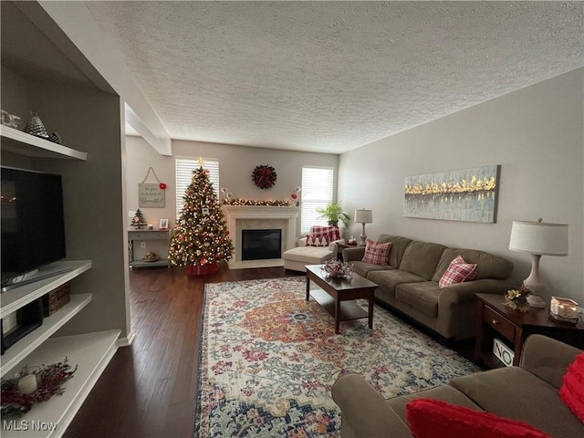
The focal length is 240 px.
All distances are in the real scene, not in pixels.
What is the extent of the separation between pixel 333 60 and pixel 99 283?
2.95 m

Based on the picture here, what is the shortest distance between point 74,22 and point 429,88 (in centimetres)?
302

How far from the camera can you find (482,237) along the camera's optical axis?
297 centimetres

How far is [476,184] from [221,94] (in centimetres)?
328

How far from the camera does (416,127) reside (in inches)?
154

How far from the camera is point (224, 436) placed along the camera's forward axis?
1.46 meters

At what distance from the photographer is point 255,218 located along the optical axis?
17.7ft

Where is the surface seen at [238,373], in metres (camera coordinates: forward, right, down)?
(2.00, -0.44, 1.27)

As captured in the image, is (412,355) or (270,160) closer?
(412,355)

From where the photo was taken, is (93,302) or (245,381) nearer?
(245,381)

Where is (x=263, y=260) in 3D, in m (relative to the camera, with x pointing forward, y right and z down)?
(5.51, -0.65, 0.94)

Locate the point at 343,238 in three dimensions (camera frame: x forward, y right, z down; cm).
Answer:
(614, 130, 50)

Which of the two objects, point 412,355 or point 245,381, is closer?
point 245,381

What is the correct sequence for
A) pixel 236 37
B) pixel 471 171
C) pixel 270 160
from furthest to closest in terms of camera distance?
pixel 270 160 → pixel 471 171 → pixel 236 37

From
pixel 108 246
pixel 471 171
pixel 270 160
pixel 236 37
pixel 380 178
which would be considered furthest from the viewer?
pixel 270 160

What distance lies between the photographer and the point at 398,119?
11.8ft

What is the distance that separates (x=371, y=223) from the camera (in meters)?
5.01

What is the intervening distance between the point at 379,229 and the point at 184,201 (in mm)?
3862

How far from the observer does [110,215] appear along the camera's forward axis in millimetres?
2252

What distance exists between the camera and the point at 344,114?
11.3 ft

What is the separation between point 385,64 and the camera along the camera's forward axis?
2.18 metres

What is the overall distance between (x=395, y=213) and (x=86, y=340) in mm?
4470

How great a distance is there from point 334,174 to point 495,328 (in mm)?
4773
